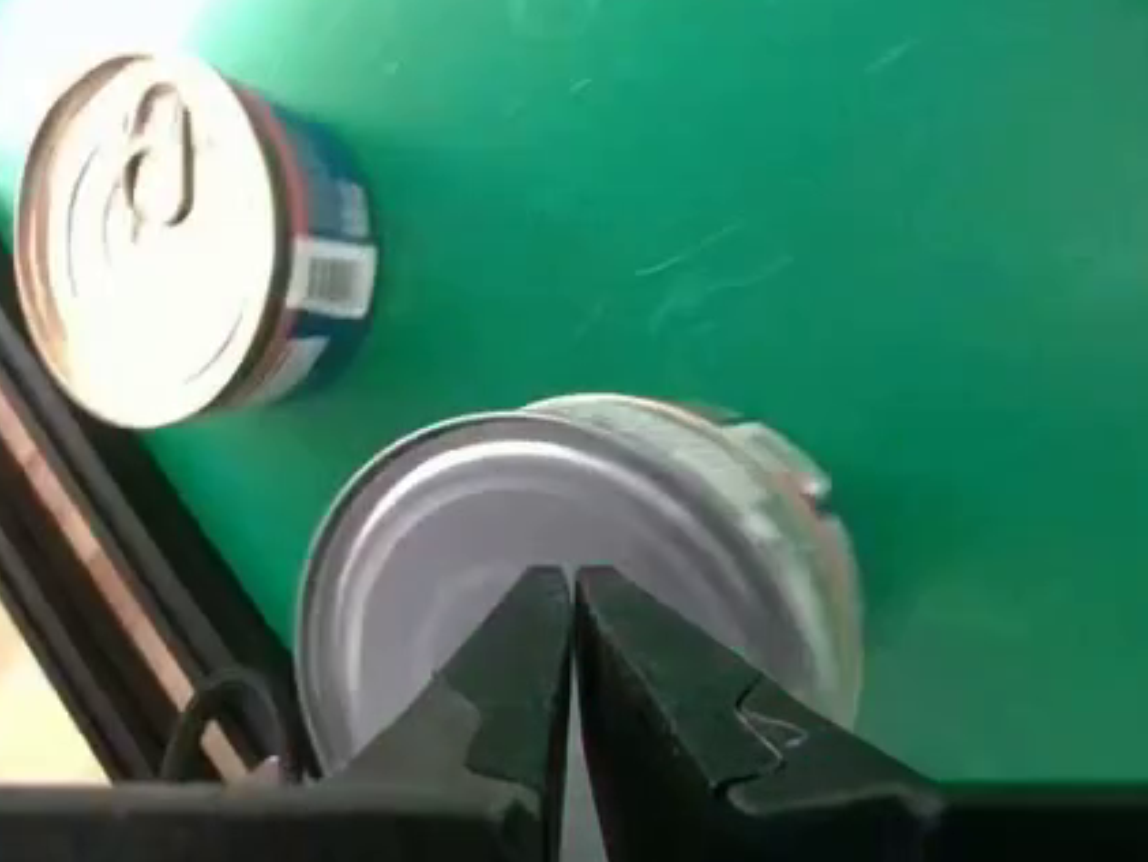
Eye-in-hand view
Operator: The tin @ column 194, row 225 — how wide is it in reality? In inches, please. Leave out the unit.
Robot: 3.5
